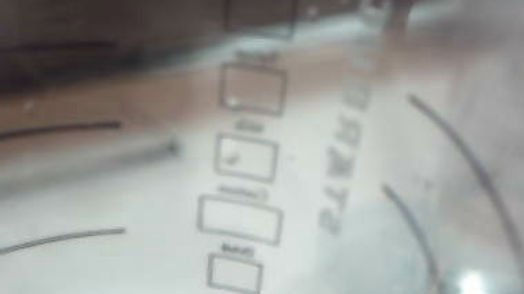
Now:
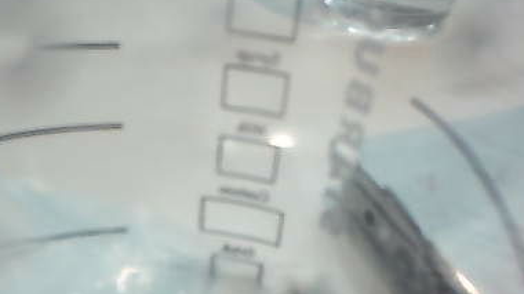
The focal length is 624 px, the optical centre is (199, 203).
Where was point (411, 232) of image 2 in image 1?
out of view
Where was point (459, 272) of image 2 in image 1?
out of view
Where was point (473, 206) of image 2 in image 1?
out of view
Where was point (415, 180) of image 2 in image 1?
out of view
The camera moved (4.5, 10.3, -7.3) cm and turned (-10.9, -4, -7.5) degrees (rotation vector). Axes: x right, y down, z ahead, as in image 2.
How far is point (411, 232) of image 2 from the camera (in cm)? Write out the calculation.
Match in image 1: out of view, so can't triangulate
Depth ~ 18.7 cm
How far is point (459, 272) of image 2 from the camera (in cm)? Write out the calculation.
Match in image 1: out of view, so can't triangulate
Depth ~ 17.5 cm
